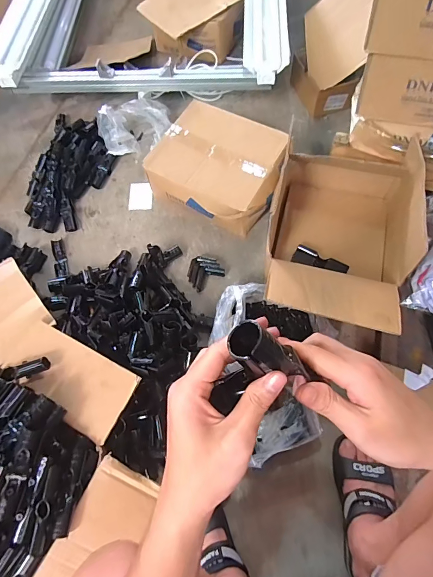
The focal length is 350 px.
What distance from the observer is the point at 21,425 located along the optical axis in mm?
577

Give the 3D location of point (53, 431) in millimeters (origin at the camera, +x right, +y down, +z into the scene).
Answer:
(-280, 246, 601)

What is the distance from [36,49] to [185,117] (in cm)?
53.5

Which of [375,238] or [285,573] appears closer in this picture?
[285,573]

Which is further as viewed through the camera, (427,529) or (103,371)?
(103,371)

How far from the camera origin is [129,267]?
2.954 ft

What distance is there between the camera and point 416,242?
66.7 cm

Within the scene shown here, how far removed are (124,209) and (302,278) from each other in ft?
1.88

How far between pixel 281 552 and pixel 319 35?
137.8cm

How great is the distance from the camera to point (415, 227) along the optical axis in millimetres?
674

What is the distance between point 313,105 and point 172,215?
1.842 ft

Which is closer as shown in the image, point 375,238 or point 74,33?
point 375,238

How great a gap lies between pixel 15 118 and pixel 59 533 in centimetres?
121.0

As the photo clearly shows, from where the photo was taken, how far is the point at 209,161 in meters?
0.92

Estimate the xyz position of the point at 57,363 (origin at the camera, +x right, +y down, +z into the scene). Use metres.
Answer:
(-0.311, 0.146, 0.687)

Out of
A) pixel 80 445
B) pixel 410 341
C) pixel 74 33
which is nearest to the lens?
pixel 80 445

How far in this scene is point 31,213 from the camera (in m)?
0.99

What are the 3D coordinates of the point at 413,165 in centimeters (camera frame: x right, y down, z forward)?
(41.3, -25.8, 73.7)

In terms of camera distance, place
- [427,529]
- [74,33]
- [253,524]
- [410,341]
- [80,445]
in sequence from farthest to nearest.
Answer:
[74,33], [410,341], [253,524], [80,445], [427,529]

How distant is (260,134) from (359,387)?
0.83 meters

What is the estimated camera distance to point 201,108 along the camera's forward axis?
0.96 m

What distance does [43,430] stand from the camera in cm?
58.6

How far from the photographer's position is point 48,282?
90.6cm
